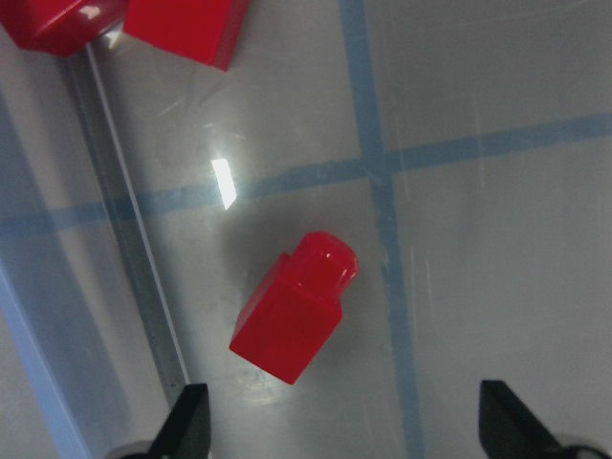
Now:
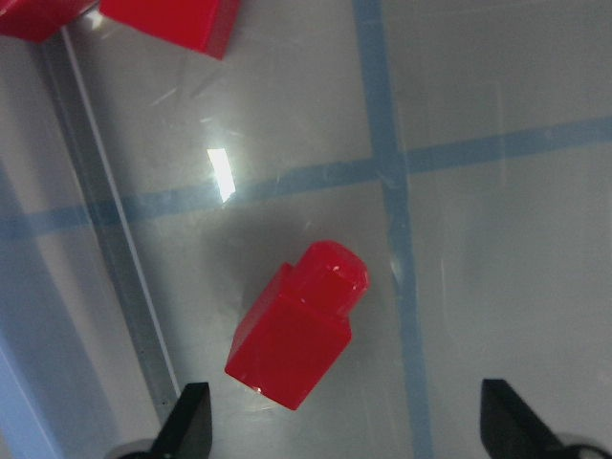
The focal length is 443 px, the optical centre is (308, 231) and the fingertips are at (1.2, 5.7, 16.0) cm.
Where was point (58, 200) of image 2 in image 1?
[79, 196]
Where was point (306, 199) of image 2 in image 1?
[301, 195]
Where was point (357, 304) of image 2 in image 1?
[347, 288]
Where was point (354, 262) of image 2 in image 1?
[344, 250]
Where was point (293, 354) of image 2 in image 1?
[289, 332]
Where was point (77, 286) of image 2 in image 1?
[95, 275]
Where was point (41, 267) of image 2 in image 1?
[62, 258]
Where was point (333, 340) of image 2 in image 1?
[326, 320]
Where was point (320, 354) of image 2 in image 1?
[314, 332]
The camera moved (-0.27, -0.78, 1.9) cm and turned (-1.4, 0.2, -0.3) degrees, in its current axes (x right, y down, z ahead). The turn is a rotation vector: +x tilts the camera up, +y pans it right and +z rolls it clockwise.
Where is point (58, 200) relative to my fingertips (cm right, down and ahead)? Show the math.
Same point in image 1: (79, 196)
Lens distortion: small
Corrected for the turn = (79, 196) rotated by (1.4, -0.2, 0.3) degrees = (77, 184)
Parallax in x = 77 − 58 = 19 px
Pixels from centre = 77 − 308 = -231 px
Depth = (focal length × move right − pixels from centre × move ahead) ÷ parallax = (443 × (-0.27) − (-231) × 1.9) ÷ 19 = (-119.61 − (-438.9)) ÷ 19 = 319.29 ÷ 19 = 16.8 cm
Right of the camera = (x − centre x) × depth ÷ focal length = (58 − 308) × 16.8 ÷ 443 = -9.5 cm
Down from the camera = (y − centre y) × depth ÷ focal length = (200 − 231) × 16.8 ÷ 443 = -1.2 cm
Offset = (right, down, depth) − fingertips = (-9.5, -1.2, 16.8) − (1.2, 5.7, 16.0) = (-10.7, -6.9, 0.8) cm
Between the fingers? no
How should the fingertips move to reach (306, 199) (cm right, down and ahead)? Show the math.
Same point in image 1: (301, 195)
Lens distortion: small
Corrected for the turn = (301, 195) rotated by (1.4, -0.2, 0.3) degrees = (300, 184)
Parallax in y = 184 − 199 = -15 px
Pixels from centre = 184 − 231 = -47 px
Depth = (focal length × move down − pixels from centre × move ahead) ÷ parallax = (443 × (-0.78) − (-47) × 1.9) ÷ (-15) = (-345.54 − (-89.3)) ÷ (-15) = -256.24 ÷ (-15) = 17.1 cm
Right of the camera = (x − centre x) × depth ÷ focal length = (306 − 308) × 17.1 ÷ 443 = -0.1 cm
Down from the camera = (y − centre y) × depth ÷ focal length = (199 − 231) × 17.1 ÷ 443 = -1.2 cm
Offset = (right, down, depth) − fingertips = (-0.1, -1.2, 17.1) − (1.2, 5.7, 16.0) = (-1.3, -6.9, 1.1) cm
Between the fingers? no
